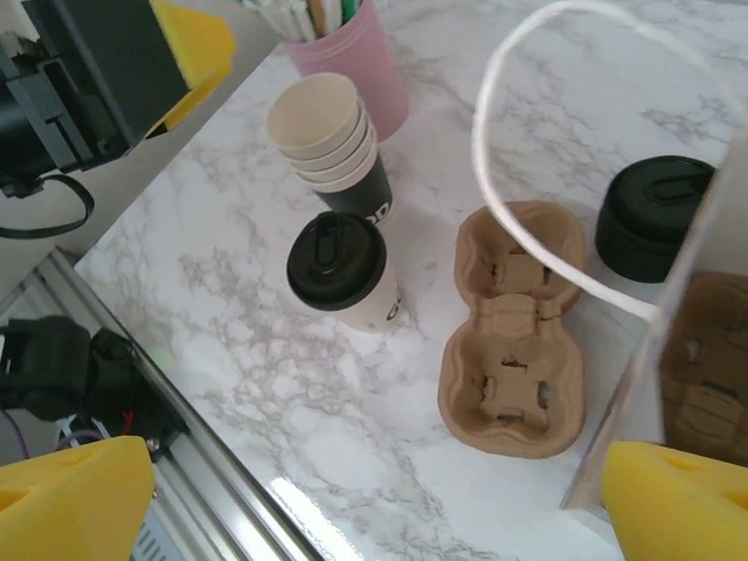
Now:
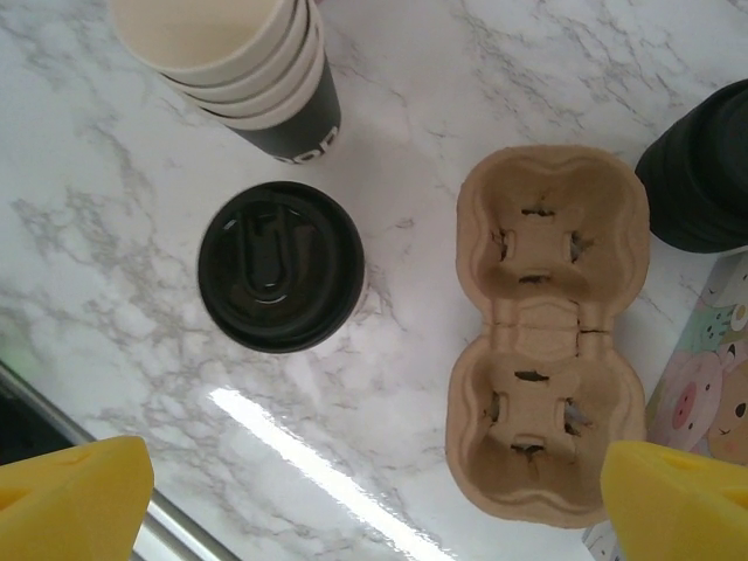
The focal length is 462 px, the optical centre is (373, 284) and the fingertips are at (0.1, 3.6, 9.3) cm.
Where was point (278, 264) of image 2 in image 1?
[333, 251]
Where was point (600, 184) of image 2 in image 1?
[551, 223]
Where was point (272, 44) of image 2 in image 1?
[345, 137]
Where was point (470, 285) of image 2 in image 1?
[462, 288]
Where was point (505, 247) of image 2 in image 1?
[496, 274]
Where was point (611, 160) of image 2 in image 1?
[559, 208]
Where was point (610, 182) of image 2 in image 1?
[558, 222]
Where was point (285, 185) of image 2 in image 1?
[344, 214]
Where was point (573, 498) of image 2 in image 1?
[530, 436]
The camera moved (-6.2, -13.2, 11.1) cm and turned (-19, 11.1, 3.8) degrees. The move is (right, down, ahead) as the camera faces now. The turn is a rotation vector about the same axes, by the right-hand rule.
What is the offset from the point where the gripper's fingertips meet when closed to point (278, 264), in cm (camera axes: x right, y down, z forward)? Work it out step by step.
In image 1: (333, 251)
Lens distortion: small
With the camera's turn undone = (333, 251) rotated by (19, -11.1, -3.8) degrees = (224, 88)
Disparity in y = 88 − 264 = -176 px
Pixels from centre = 88 − 284 = -196 px
Depth = (focal length × move down − pixels from centre × move ahead) ÷ disparity = (462 × (-13.2) − (-196) × 11.1) ÷ (-176) = (-6098.4 − (-2175.6)) ÷ (-176) = -3922.8 ÷ (-176) = 22.3 cm
Right of the camera = (x − centre x) × depth ÷ focal length = (278 − 373) × 22.3 ÷ 462 = -4.6 cm
Down from the camera = (y − centre y) × depth ÷ focal length = (264 − 284) × 22.3 ÷ 462 = -1.0 cm
Offset = (right, down, depth) − fingertips = (-4.6, -1.0, 22.3) − (0.1, 3.6, 9.3) = (-4.7, -4.6, 13.0) cm
Between the fingers? no
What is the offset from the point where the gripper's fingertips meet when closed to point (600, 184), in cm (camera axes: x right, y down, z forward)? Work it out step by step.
In image 1: (551, 223)
Lens distortion: small
With the camera's turn undone = (551, 223) rotated by (19, -11.1, -3.8) degrees = (457, 52)
Disparity in x = 457 − 600 = -143 px
Pixels from centre = 457 − 373 = 84 px
Depth = (focal length × move right − pixels from centre × move ahead) ÷ disparity = (462 × (-6.2) − 84 × 11.1) ÷ (-143) = (-2864.4 − 932.4) ÷ (-143) = -3796.8 ÷ (-143) = 26.6 cm
Right of the camera = (x − centre x) × depth ÷ focal length = (600 − 373) × 26.6 ÷ 462 = 13.1 cm
Down from the camera = (y − centre y) × depth ÷ focal length = (184 − 284) × 26.6 ÷ 462 = -5.8 cm
Offset = (right, down, depth) − fingertips = (13.1, -5.8, 26.6) − (0.1, 3.6, 9.3) = (13.0, -9.4, 17.3) cm
Between the fingers? no
